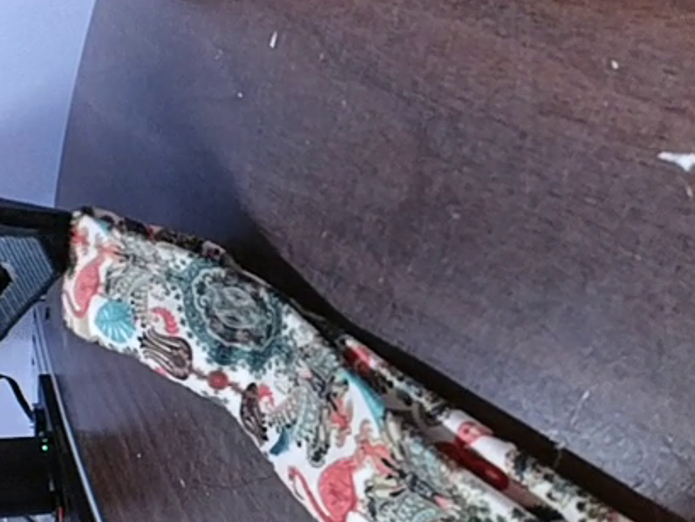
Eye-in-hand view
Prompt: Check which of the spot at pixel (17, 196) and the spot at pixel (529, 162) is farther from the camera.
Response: The spot at pixel (17, 196)

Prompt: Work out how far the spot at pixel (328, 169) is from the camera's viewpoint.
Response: Roughly 12.8cm

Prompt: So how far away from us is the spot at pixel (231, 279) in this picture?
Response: Roughly 14.2cm

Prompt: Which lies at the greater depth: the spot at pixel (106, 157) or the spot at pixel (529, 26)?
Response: The spot at pixel (106, 157)

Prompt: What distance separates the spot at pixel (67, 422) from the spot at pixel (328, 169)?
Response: Roughly 38.4cm

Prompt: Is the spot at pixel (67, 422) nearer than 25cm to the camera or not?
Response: No

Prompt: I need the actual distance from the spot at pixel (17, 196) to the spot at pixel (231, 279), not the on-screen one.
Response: Roughly 45.8cm

